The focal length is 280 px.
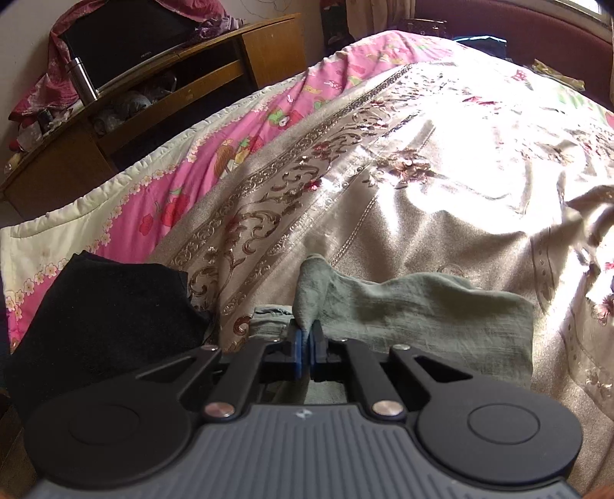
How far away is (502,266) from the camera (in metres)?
0.204

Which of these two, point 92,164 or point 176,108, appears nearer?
point 92,164

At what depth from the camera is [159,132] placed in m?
0.822

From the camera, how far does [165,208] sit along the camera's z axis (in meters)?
0.371

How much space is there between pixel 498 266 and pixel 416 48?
875 mm

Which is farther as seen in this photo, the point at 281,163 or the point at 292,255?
the point at 281,163

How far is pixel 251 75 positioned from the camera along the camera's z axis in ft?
3.144

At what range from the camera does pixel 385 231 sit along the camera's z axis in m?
0.254

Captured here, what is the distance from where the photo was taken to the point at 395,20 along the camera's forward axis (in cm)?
126.6

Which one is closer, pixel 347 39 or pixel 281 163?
pixel 281 163

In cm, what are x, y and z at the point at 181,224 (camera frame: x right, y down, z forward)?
(-15.4, -4.1, 34.3)

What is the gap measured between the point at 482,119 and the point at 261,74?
3.040ft

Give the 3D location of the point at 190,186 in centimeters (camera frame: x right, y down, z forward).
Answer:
(-16.2, -10.2, 38.8)

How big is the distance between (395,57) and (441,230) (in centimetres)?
69.8

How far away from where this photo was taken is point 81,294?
0.759 feet

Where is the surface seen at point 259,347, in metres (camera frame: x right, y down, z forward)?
(-0.014, 0.030, 0.089)

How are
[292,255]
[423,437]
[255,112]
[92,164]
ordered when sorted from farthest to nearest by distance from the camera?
1. [92,164]
2. [255,112]
3. [292,255]
4. [423,437]

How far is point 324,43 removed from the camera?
173.9cm

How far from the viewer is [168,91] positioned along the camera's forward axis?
31.90 inches

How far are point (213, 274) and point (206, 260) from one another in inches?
0.90

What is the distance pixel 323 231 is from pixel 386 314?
13.4cm

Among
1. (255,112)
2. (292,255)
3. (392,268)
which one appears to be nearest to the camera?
(392,268)

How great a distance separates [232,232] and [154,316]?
0.122 m
